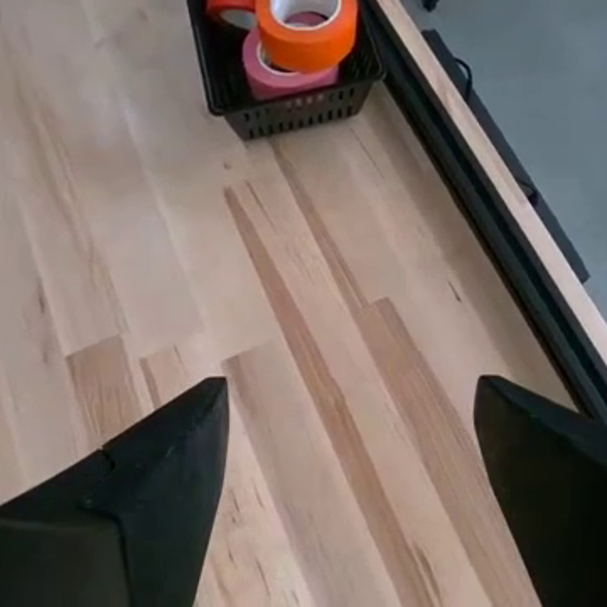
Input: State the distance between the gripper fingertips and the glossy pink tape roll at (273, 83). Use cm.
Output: About 28.2 cm from the glossy pink tape roll at (273, 83).
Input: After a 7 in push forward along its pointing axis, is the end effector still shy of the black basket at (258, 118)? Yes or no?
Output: Yes.
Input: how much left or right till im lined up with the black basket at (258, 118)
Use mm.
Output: Approximately 43 mm to the left.
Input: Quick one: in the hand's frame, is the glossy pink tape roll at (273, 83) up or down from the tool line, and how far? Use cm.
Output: The gripper's vertical error to the glossy pink tape roll at (273, 83), expressed in its own frame, is 6.5 cm up.
